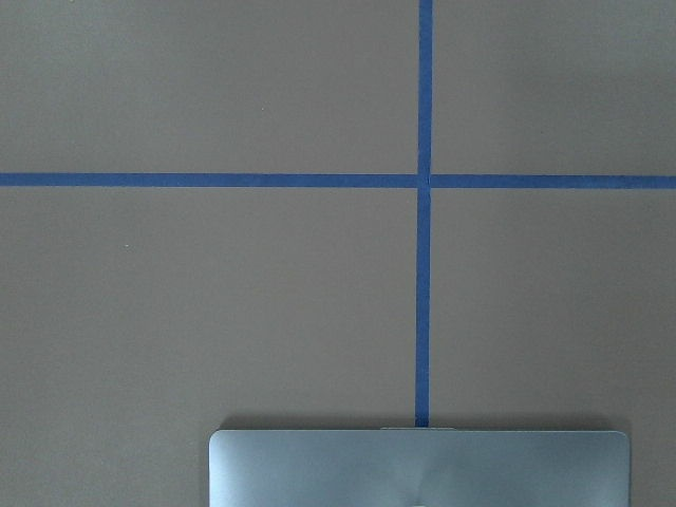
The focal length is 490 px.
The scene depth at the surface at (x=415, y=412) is 37.1 cm.
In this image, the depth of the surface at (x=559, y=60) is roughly 36.2 cm.
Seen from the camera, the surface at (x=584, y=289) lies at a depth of 36.6 cm.
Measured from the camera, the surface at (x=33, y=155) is 37.3 cm away.
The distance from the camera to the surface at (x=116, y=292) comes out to 37.4 cm.
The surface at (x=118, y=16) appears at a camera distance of 36.9 cm.
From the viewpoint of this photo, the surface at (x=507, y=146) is 36.5 cm away.
